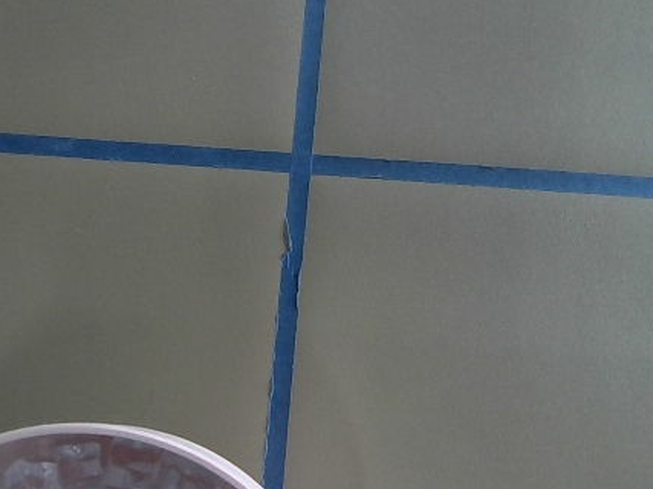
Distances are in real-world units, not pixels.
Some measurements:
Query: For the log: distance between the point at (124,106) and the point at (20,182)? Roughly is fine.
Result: 65 mm
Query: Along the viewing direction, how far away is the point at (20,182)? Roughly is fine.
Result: 350 mm
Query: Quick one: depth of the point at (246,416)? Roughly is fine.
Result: 339 mm
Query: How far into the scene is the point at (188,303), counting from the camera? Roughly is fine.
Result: 344 mm
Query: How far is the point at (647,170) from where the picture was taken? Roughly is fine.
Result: 344 mm
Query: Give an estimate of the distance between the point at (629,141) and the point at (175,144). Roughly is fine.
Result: 219 mm
